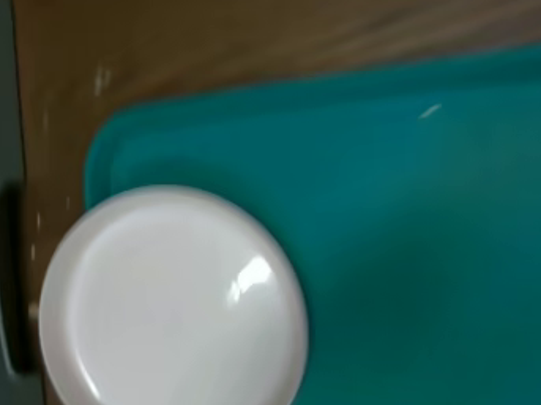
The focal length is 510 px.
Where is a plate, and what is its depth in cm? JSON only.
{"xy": [174, 323], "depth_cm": 35.8}
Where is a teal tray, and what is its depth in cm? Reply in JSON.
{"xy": [478, 189], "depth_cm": 29.0}
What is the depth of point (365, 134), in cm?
31.1
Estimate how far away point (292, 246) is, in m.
0.332
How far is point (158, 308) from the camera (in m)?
0.361
